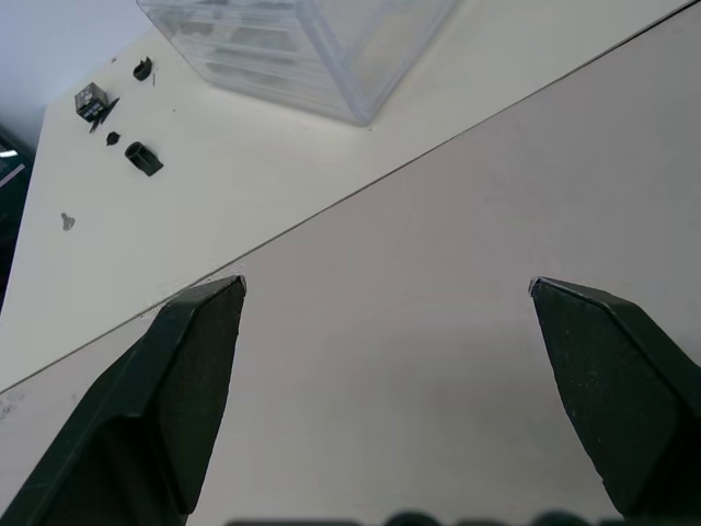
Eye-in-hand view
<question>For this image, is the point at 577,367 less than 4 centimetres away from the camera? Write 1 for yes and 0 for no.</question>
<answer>0</answer>
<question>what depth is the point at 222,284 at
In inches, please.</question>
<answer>3.6</answer>
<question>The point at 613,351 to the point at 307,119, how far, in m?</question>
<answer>0.268</answer>
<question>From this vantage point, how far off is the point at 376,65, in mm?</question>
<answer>254</answer>
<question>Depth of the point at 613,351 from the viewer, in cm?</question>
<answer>7.2</answer>
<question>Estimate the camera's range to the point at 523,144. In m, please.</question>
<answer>0.207</answer>
